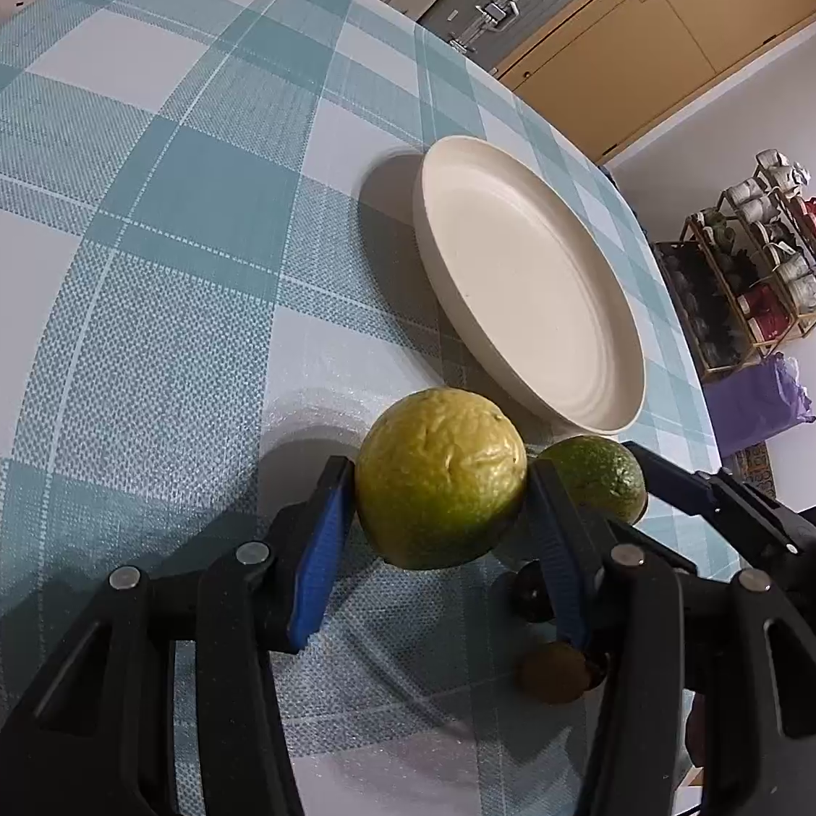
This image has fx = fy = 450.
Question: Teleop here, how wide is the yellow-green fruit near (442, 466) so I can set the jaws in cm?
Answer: 4.3

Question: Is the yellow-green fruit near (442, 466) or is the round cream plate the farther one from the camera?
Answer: round cream plate

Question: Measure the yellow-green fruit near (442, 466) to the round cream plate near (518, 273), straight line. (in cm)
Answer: 18.3

